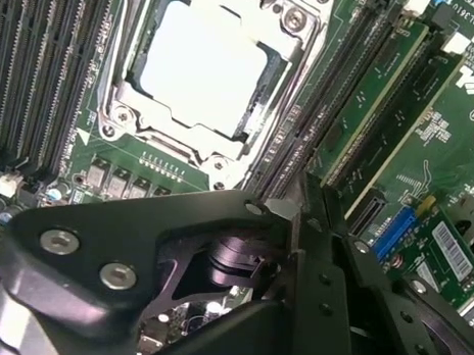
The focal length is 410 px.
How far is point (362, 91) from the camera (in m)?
0.169
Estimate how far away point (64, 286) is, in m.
0.067
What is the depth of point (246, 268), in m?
0.120
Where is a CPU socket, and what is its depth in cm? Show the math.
Location: (211, 58)
Edges: (111, 47), (297, 91)
Span in pixels = √((297 - 111)² + (91 - 47)²) = 191 px
Actual span ≈ 7.8 cm
Distance = focal length · actual span / span in pixels = 410 · 7.8 / 191 = 16.7 cm
